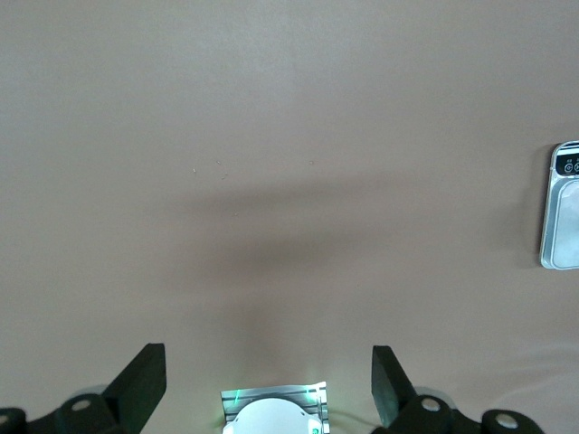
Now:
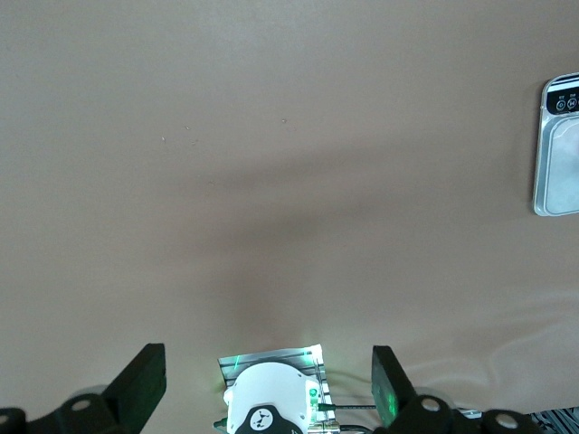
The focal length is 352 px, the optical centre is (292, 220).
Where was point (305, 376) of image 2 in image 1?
[308, 415]
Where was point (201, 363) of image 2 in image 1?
[202, 395]
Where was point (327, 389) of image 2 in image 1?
[327, 429]
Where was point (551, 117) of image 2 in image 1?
[559, 178]
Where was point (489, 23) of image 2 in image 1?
[506, 89]
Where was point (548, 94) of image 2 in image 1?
[557, 157]
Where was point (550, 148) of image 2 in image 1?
[558, 206]
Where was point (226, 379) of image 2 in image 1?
[226, 413]
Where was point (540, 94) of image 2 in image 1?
[550, 156]
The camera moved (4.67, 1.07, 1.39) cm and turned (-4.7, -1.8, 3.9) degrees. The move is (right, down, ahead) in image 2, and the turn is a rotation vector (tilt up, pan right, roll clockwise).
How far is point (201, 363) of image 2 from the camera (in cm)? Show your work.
Same point in image 1: (202, 395)
Lens distortion: small
With the camera's turn undone = (202, 395) rotated by (4.7, 1.8, -3.9) degrees = (227, 364)
Shift in x = 227 - 201 = 26 px
Pixels from centre = 227 - 292 = -65 px
Depth = (focal length × move right - pixels from centre × move ahead) / shift = (352 × 4.67 - (-65) × 1.39) / 26 = (1643.84 - (-90.35)) / 26 = 1734.19 / 26 = 66.7 cm
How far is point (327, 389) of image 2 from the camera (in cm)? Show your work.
Same point in image 1: (327, 429)
Lens distortion: small
With the camera's turn undone = (327, 429) rotated by (4.7, 1.8, -3.9) degrees = (349, 389)
Shift in x = 349 - 327 = 22 px
Pixels from centre = 349 - 292 = 57 px
Depth = (focal length × move right - pixels from centre × move ahead) / shift = (352 × 4.67 - 57 × 1.39) / 22 = (1643.84 - 79.23) / 22 = 1564.61 / 22 = 71.1 cm
